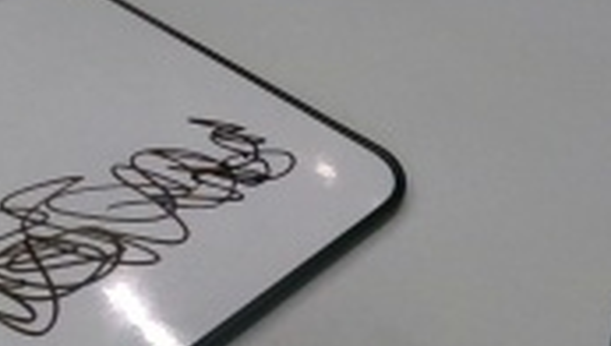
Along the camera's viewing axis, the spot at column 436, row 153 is 25.8 centimeters out.
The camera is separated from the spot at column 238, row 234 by 21.9 centimeters.
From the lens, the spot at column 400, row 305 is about 21.0 centimeters away.
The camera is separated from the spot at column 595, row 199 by 24.7 centimeters.
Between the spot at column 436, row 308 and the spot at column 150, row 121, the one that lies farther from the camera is the spot at column 150, row 121.
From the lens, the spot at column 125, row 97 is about 26.5 centimeters away.
